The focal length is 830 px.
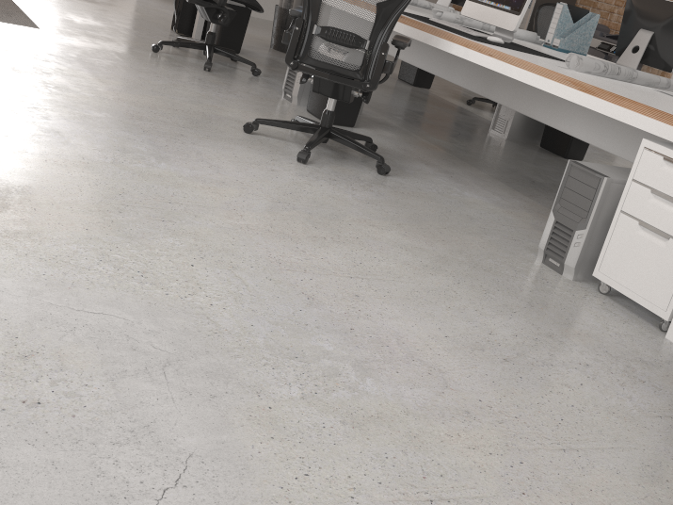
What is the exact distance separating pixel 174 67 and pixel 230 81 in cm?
37

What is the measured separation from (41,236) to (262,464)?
3.77 ft

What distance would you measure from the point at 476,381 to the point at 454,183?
7.54ft

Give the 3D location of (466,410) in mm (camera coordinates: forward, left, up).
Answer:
(2167, -336, -405)

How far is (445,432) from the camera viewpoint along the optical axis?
6.68ft

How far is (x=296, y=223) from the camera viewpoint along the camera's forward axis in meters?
3.19

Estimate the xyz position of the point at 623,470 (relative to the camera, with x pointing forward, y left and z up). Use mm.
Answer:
(2083, -714, -541)

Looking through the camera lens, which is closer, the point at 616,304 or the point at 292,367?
the point at 292,367

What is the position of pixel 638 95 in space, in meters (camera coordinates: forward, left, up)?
(3.51, -1.30, 0.68)

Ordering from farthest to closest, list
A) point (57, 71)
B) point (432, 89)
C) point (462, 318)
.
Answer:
point (432, 89) → point (57, 71) → point (462, 318)

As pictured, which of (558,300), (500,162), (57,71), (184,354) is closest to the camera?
(184,354)

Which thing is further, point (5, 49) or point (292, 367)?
point (5, 49)

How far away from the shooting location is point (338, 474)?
177 cm

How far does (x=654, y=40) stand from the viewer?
16.7 feet

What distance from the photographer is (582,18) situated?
5.50 metres

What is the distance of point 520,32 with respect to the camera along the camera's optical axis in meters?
5.48

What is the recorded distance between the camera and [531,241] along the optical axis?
3813 mm

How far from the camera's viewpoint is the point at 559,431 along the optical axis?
7.19 ft

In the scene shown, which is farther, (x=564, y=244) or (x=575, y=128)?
(x=575, y=128)

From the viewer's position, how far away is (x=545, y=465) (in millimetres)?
2010

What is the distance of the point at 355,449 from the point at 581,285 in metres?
1.82

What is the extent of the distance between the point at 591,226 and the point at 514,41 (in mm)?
2077

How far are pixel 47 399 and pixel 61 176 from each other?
56.3 inches
